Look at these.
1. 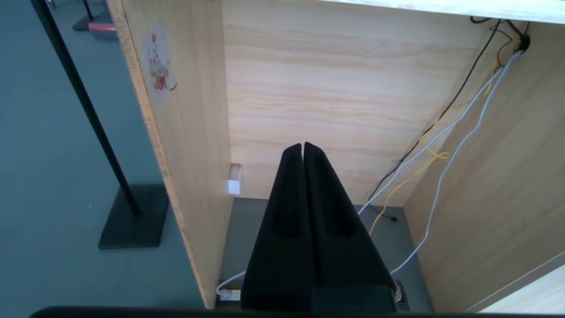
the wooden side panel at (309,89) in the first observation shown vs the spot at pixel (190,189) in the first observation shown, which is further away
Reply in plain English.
Farther: the wooden side panel at (309,89) in the first observation shown
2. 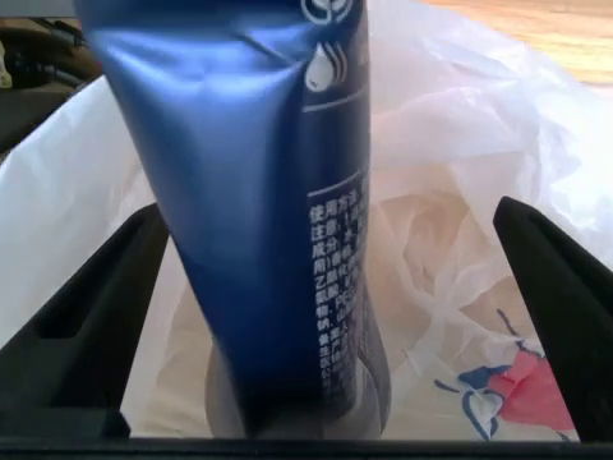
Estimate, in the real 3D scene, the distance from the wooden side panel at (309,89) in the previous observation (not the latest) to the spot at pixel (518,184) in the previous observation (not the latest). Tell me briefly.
About 58.1 centimeters.
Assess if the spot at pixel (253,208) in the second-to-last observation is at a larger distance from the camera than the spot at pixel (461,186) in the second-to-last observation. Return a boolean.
True
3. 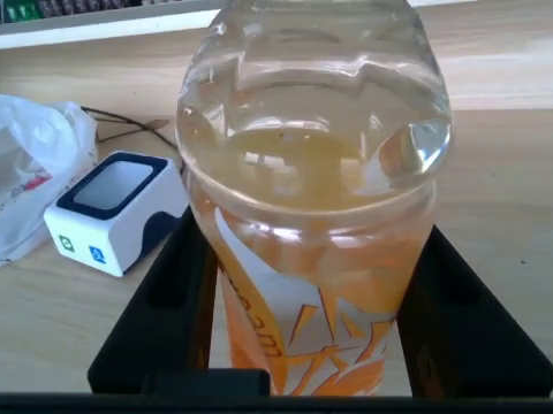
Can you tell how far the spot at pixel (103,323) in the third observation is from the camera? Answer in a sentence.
The spot at pixel (103,323) in the third observation sits about 31.2 centimeters away.
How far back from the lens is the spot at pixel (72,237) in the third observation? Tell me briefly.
That's 34.9 centimeters.
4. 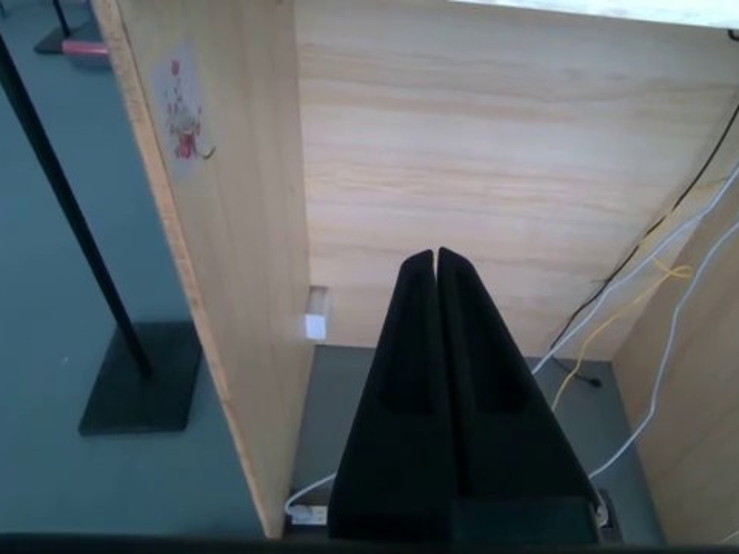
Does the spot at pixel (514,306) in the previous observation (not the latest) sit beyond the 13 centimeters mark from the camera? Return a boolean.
True
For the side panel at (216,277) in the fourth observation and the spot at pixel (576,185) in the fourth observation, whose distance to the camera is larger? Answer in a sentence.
The spot at pixel (576,185) in the fourth observation, it's more distant.
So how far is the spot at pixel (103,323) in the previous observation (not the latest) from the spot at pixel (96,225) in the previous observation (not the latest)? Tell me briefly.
It's about 8.3 centimeters.
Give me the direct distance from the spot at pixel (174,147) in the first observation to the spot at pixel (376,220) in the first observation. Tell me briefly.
They're about 98.3 centimeters apart.
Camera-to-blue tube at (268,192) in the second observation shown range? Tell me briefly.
Around 5.5 centimeters.
